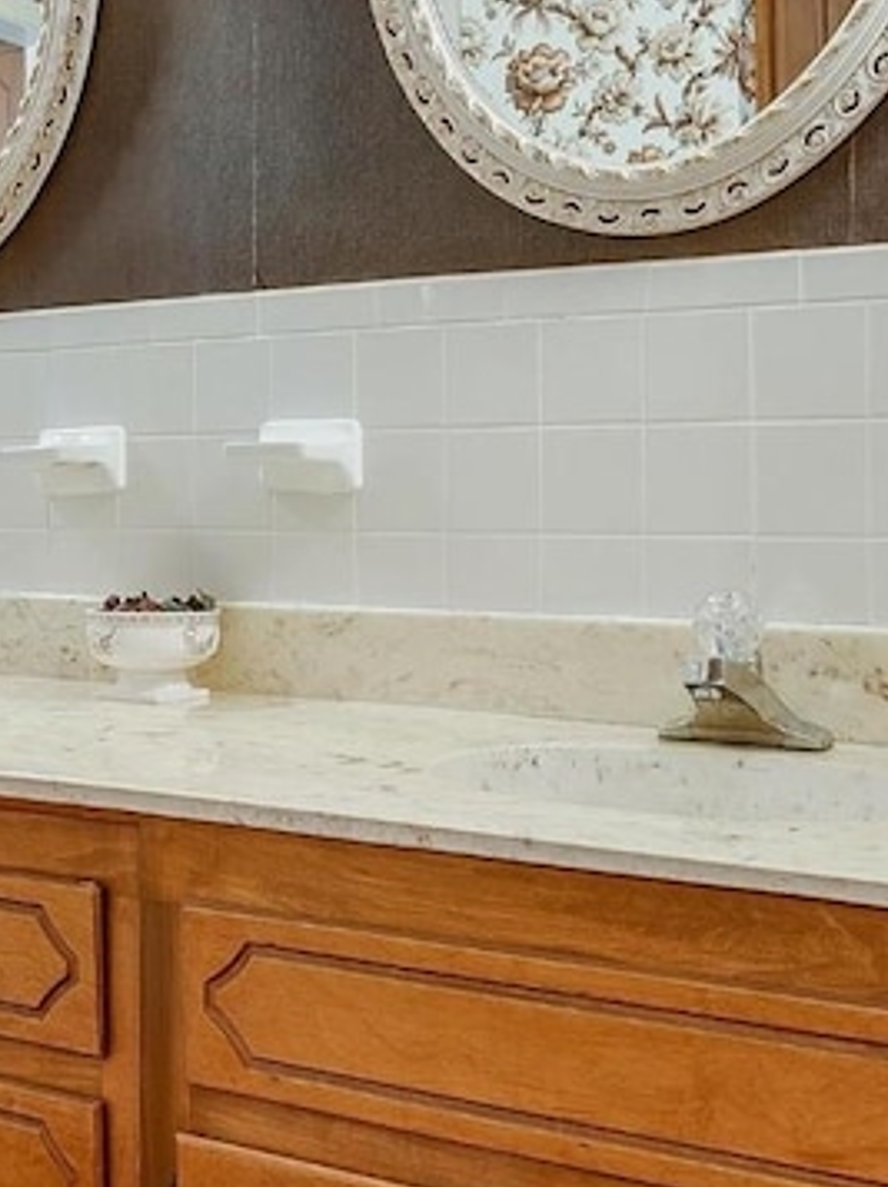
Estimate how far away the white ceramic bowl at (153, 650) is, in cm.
185.9
